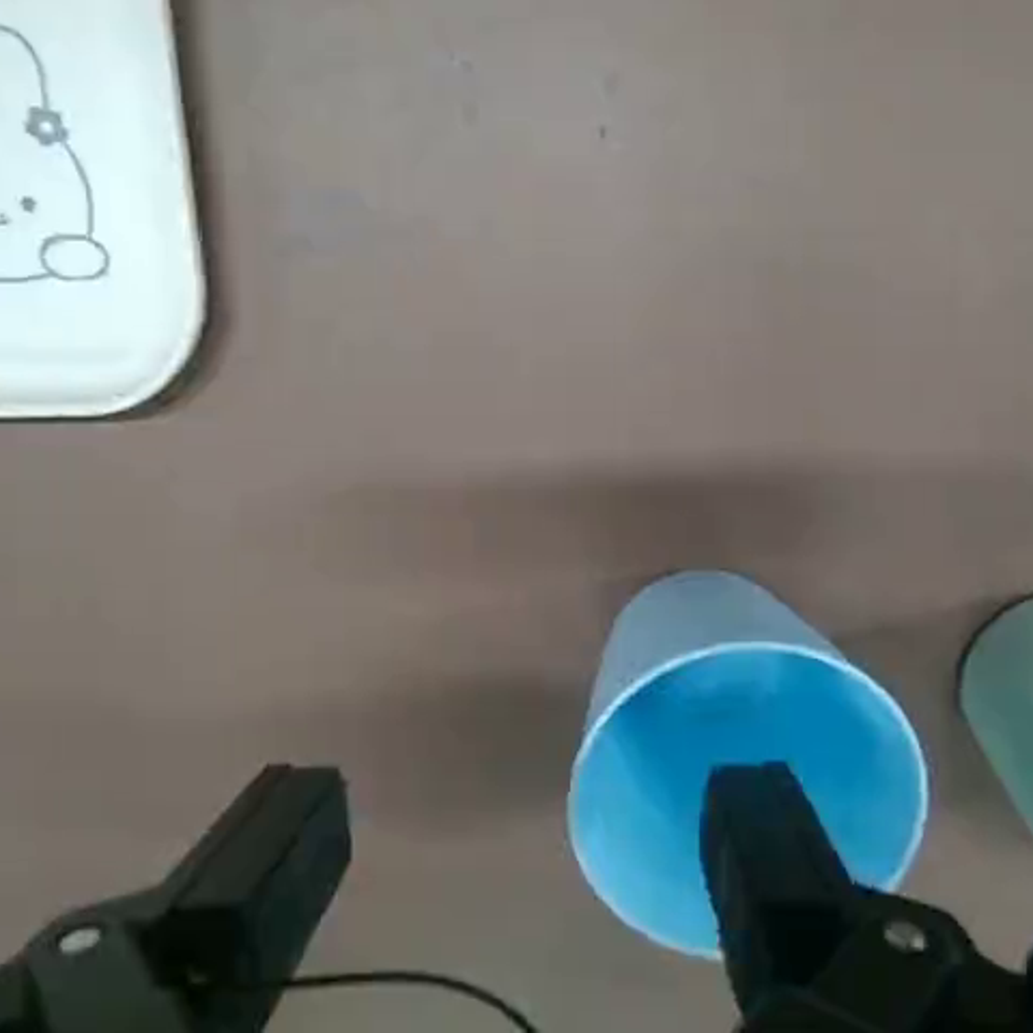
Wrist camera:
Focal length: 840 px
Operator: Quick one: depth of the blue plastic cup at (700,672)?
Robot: Roughly 25.7cm.
